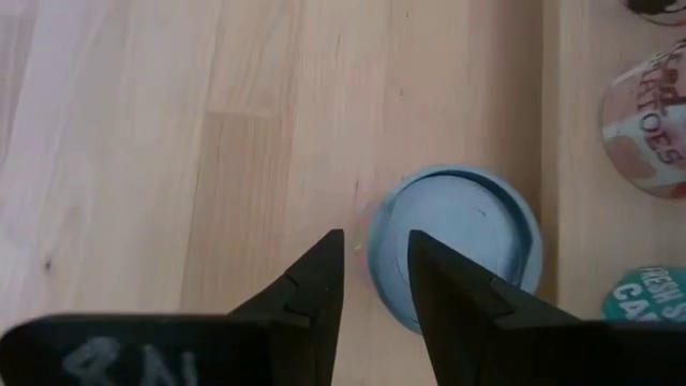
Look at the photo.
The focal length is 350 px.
* **the placed can located at [644, 103] left or right of hand:** Right.
* **gripper line to the placed can located at [644, 103], vertical (wrist cam):** Up by 1.7 inches.
* **the placed can located at [644, 103] distance along gripper axis:** 1.4 inches.
